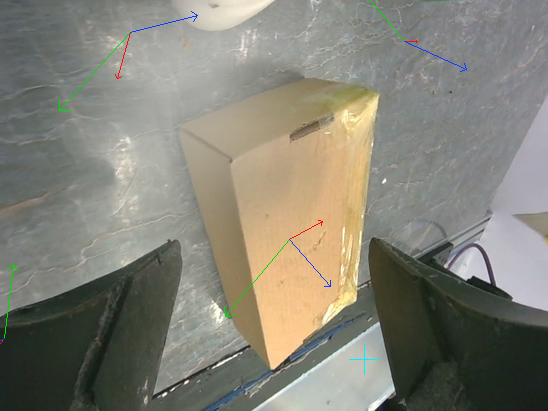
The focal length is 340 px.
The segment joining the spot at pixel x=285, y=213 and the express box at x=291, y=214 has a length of 0.5 centimeters.
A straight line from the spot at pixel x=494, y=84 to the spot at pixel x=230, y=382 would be 45.6 centimeters long.
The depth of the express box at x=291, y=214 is 17.7 centimeters.
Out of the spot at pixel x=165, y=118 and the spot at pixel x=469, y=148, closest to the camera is the spot at pixel x=165, y=118.
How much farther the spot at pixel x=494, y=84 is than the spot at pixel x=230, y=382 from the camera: 8.5 centimeters.
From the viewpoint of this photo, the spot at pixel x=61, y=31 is 12.3 centimeters away.
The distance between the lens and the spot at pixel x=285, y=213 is 17.3 centimeters.
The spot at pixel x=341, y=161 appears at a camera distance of 18.3 centimeters.
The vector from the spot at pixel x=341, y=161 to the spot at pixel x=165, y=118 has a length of 9.4 centimeters.
